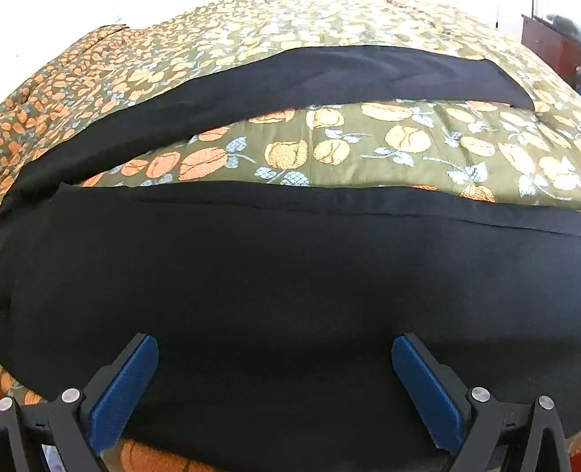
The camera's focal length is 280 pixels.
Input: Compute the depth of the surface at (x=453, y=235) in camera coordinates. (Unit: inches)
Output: Its depth is about 5.0 in.
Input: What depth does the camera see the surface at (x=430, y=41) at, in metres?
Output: Roughly 0.350 m from the viewpoint.
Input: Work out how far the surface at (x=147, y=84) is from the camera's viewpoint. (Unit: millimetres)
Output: Approximately 440 mm.
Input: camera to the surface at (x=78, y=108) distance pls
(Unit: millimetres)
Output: That's 528 mm.
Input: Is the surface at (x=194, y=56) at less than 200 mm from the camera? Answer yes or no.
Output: No.
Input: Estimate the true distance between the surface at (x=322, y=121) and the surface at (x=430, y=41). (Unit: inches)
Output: It's about 14.0 in.
